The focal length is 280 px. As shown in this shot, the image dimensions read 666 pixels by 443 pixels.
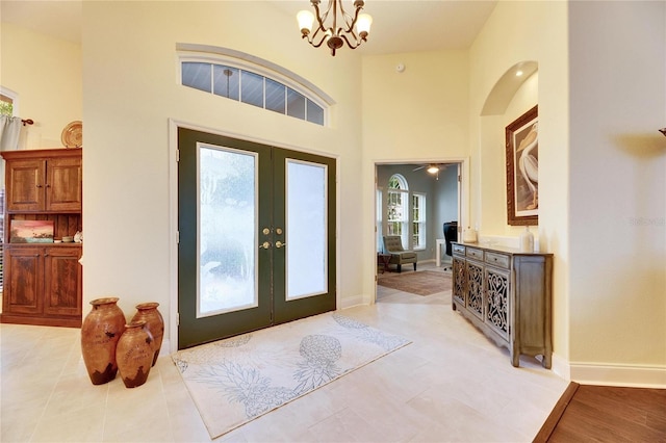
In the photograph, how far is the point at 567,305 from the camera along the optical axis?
2164 millimetres

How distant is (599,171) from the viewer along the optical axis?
212 cm

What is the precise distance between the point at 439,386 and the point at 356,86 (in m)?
3.94

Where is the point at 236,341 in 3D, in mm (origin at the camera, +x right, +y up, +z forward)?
(-988, -1234, 2857)

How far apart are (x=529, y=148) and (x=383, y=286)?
3.40m

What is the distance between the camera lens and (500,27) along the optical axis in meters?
3.25

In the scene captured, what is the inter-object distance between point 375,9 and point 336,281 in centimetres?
350

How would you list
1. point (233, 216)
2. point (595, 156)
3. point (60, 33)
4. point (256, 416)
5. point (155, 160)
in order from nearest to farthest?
point (256, 416) → point (595, 156) → point (155, 160) → point (233, 216) → point (60, 33)

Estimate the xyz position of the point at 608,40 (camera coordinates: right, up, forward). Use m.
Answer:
(2.12, 1.40, 2.14)

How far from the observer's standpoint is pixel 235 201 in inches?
120

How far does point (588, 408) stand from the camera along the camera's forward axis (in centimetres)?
182

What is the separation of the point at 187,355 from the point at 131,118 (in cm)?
219

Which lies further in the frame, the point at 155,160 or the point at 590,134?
the point at 155,160

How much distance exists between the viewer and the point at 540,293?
231 cm

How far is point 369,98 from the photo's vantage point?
4.29 metres

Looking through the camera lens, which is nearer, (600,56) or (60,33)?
(600,56)

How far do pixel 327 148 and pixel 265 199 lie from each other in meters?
1.17

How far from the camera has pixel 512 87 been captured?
3.38 metres

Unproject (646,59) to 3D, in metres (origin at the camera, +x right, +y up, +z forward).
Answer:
(2.39, 1.23, 2.12)

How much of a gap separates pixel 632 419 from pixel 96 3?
4960mm

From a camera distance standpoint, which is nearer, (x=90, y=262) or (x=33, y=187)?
(x=90, y=262)

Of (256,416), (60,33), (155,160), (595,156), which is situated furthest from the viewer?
(60,33)

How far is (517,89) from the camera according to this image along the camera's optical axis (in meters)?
3.41
